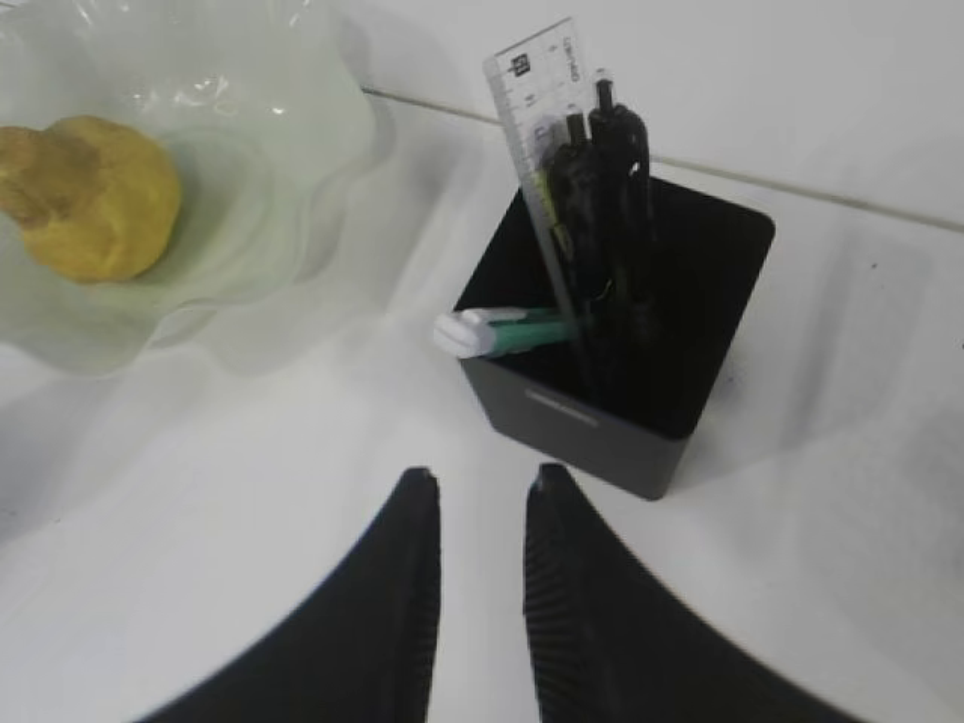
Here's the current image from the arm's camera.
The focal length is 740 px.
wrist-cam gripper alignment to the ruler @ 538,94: 0.7 inches to the right, 1.9 inches up
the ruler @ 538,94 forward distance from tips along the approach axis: 4.3 inches
